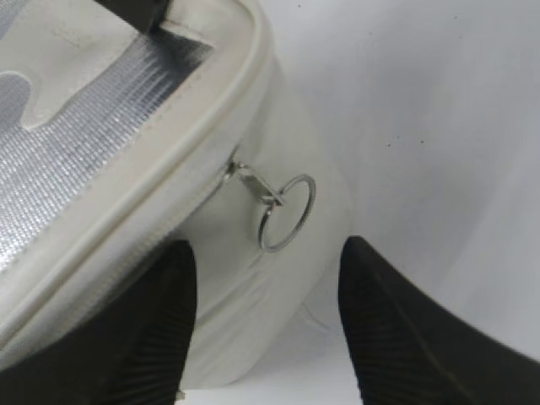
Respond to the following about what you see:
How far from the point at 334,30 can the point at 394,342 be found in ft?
0.767

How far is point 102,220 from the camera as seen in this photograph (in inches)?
3.78

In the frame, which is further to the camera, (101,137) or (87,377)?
(101,137)

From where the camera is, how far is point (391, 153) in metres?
0.216

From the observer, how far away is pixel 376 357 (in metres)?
0.089

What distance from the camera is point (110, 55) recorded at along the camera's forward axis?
13.0 cm

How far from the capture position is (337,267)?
20.6 cm

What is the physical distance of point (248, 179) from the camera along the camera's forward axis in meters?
0.122

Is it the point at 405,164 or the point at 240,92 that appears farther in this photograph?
the point at 405,164

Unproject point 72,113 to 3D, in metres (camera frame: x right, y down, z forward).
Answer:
(-0.059, -0.022, 0.124)

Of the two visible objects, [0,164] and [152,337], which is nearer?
[152,337]

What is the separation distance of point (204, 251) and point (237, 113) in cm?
4.8

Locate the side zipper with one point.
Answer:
[283,203]

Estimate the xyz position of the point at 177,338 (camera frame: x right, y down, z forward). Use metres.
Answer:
(-0.023, 0.037, 0.101)

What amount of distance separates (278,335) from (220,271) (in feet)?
0.252

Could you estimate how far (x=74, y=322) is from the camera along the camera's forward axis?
0.333 ft

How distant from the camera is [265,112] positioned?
0.406 feet

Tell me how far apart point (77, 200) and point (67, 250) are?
0.013m
